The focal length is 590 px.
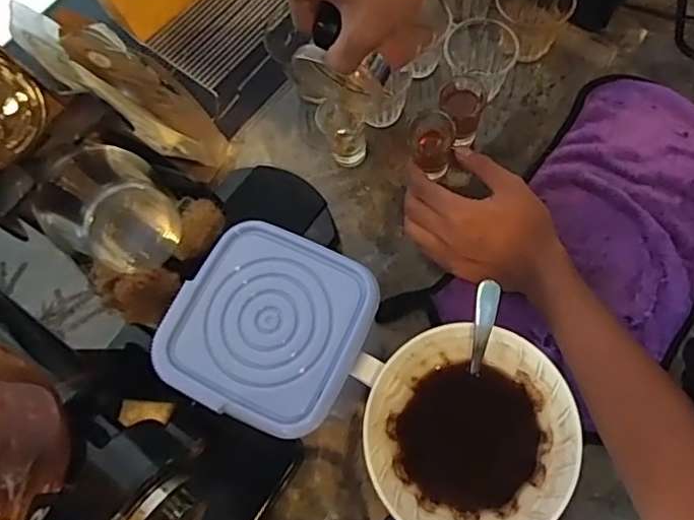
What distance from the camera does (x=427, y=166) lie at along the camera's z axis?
531 millimetres

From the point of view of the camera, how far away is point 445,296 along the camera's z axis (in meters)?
0.526

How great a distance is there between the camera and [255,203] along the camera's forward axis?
1.791 ft

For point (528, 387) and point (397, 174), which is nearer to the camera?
point (528, 387)

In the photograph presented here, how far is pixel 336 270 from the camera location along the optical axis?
13.86 inches

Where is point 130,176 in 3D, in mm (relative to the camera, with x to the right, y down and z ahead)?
(-167, -66, 465)

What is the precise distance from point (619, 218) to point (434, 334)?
0.913 feet

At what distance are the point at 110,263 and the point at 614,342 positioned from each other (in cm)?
34.6

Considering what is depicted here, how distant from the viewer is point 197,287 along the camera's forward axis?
35.2 cm

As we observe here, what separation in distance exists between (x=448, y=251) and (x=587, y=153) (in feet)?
0.581

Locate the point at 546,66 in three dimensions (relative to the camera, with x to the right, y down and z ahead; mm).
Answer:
(209, -203, 589)

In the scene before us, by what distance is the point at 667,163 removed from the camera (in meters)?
0.531

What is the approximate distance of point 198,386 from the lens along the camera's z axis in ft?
1.104

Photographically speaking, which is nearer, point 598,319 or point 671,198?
point 598,319

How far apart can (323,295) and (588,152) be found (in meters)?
0.334

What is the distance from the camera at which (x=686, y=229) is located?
1.665 ft

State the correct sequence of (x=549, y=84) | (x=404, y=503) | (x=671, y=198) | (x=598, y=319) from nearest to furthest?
(x=404, y=503) < (x=598, y=319) < (x=671, y=198) < (x=549, y=84)

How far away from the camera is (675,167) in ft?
1.732

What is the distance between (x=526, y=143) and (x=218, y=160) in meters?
0.304

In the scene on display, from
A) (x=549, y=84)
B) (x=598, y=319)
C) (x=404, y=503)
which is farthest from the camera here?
(x=549, y=84)

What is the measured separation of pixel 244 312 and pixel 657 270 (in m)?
0.363

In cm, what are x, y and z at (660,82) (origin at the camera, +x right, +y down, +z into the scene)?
(31.5, -17.8, 55.7)
